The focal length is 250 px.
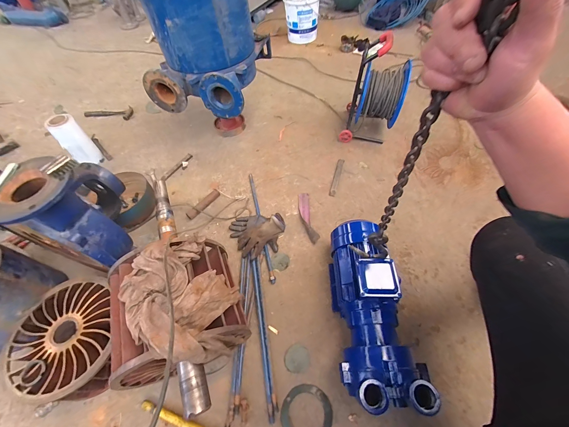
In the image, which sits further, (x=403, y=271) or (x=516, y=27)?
(x=403, y=271)

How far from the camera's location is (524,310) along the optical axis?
42.1 cm

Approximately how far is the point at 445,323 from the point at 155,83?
1.457 metres

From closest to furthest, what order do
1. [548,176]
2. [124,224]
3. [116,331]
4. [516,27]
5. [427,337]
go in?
[516,27] → [548,176] → [116,331] → [427,337] → [124,224]

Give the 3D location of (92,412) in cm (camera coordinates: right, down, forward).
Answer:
(-56.4, 58.4, 72.0)

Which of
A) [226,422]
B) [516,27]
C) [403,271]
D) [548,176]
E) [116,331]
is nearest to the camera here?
[516,27]

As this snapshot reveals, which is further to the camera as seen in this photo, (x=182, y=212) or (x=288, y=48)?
(x=288, y=48)

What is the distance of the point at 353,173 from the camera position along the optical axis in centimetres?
117.6

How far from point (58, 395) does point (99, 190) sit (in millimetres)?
621

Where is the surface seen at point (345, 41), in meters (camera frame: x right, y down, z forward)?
(0.448, -1.261, 1.801)

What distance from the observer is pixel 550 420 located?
1.370 ft

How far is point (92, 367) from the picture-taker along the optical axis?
66.8 centimetres

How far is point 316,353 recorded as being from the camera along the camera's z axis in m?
0.785

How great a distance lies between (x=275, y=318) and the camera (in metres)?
0.839

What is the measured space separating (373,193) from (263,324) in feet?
2.434

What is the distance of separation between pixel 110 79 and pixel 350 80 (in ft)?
5.969

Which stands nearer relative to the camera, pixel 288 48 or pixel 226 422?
pixel 226 422

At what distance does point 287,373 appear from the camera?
2.475 ft

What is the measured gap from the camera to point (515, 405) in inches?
18.02

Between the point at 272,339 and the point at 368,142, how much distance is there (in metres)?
1.028

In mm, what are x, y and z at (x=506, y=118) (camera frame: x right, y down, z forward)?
(224, -96, 247)

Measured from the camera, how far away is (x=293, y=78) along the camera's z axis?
1664 mm

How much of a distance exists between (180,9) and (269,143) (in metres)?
0.653
